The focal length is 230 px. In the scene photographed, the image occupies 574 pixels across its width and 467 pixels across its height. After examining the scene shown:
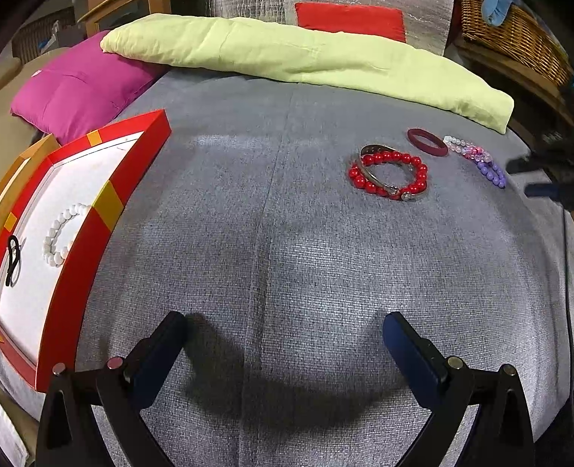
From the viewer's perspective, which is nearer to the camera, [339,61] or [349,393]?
[349,393]

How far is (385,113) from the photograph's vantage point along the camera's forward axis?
0.263 meters

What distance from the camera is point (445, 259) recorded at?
127mm

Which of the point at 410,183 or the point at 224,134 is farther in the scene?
the point at 224,134

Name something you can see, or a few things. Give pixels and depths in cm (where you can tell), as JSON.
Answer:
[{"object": "lime-green pillow", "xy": [306, 61], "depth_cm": 30.6}, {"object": "metal bangle", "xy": [377, 166]}, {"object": "magenta pillow", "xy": [74, 91]}, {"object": "white bead bracelet", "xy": [60, 234]}, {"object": "grey fabric cushion", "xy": [284, 234], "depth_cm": 13.9}]

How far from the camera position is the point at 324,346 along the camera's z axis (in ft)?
0.329

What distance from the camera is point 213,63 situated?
0.308m

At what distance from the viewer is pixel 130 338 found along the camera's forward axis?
0.096m

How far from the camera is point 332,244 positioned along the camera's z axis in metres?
0.134

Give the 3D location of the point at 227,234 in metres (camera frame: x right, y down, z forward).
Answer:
(-0.036, 0.000, 0.139)

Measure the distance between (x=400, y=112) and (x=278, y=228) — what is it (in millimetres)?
278

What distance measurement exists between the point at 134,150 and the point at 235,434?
8.31 inches

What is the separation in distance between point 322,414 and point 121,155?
0.947 ft

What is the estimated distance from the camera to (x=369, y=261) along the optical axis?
127mm

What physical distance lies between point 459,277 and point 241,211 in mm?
153

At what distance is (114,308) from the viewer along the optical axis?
0.346 feet

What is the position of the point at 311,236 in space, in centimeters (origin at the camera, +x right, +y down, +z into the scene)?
(1.5, 0.2, 13.8)

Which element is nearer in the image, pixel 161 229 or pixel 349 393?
pixel 349 393
